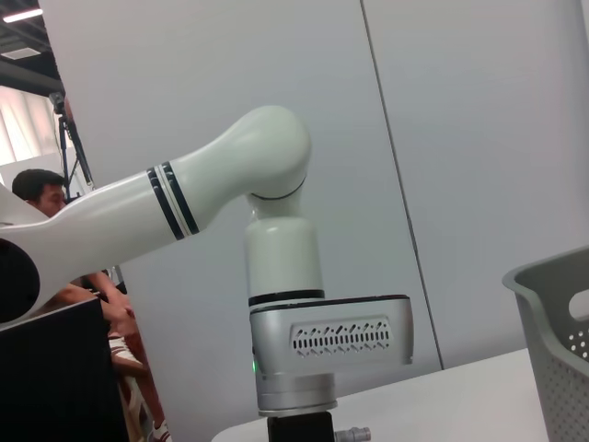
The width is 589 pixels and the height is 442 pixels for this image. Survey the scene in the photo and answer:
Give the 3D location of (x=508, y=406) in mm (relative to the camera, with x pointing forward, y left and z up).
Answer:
(627, -232, -203)

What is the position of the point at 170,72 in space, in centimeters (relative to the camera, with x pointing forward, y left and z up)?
(73.8, 17.0, 20.0)

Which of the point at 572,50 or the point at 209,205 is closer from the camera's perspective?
the point at 209,205

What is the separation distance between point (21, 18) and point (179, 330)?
4011 millimetres

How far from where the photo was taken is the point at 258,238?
0.461 meters

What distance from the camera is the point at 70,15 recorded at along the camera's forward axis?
73.3 centimetres

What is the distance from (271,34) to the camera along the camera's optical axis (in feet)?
2.397

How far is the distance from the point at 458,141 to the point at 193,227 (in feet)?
1.484

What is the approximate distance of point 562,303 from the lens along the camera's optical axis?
49.3 cm

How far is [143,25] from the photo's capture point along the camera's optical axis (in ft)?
2.401

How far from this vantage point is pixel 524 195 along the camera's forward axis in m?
0.763

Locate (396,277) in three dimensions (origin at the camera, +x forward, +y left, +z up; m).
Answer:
(0.781, -0.135, -0.075)

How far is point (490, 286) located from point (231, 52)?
0.477 meters

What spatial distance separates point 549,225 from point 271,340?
51.1 cm

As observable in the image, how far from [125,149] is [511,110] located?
20.31 inches

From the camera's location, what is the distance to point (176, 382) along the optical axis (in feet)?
2.609

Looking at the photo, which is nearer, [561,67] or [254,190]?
[254,190]

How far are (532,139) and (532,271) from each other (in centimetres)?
33.0

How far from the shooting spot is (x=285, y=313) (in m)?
0.419

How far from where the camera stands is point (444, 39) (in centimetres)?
73.0

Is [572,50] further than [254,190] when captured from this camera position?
Yes
